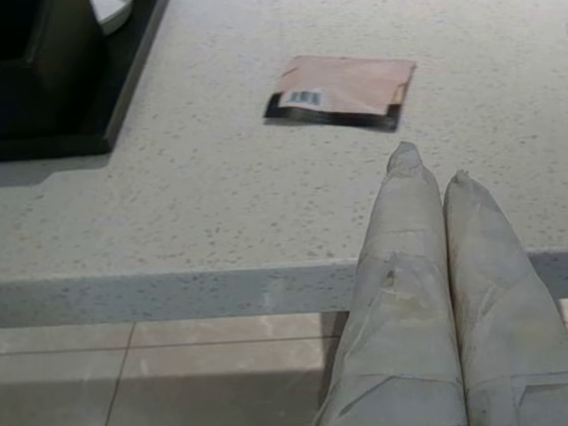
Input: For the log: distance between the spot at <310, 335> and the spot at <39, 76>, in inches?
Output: 41.6in
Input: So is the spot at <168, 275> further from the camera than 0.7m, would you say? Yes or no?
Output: No
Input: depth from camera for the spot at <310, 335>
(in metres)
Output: 1.383m
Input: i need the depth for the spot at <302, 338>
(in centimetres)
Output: 137.4cm
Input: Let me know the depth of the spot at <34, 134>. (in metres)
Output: 0.428m
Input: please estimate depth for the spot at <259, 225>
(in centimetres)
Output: 36.3cm
